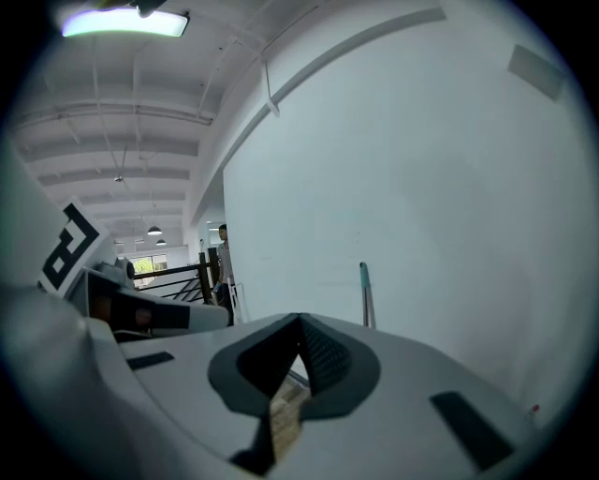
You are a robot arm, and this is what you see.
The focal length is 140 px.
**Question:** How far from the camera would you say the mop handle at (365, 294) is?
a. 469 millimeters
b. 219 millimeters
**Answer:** a.

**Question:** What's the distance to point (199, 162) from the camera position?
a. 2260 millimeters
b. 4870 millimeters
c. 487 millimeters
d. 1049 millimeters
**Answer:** a.

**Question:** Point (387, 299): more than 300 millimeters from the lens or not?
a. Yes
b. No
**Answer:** a.

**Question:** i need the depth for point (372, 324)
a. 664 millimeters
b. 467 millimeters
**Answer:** b.

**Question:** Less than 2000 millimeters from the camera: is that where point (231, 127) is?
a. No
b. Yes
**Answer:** b.

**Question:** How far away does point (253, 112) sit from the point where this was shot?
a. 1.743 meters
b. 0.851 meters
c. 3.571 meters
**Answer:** b.

